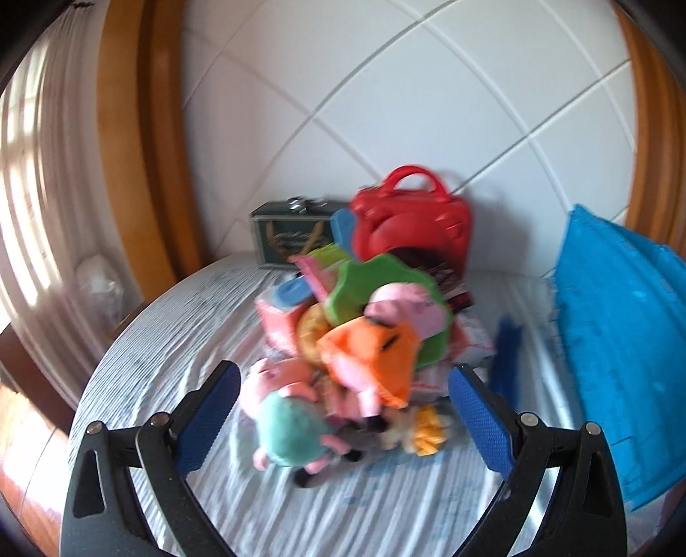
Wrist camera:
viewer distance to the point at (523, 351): 17 in
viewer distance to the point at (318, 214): 26 in
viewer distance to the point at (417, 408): 14 in
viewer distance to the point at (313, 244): 27 in
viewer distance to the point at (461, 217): 21 in
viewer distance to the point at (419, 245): 23 in
